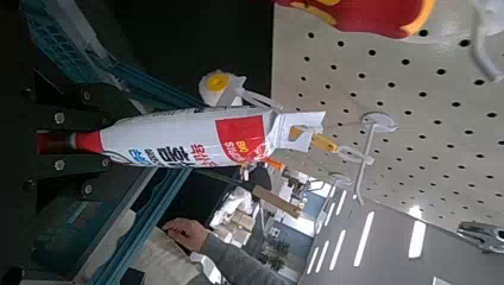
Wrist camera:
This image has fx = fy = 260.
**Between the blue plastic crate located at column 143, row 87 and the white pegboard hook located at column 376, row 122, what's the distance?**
248 mm

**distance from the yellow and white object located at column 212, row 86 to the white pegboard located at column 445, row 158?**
278 mm

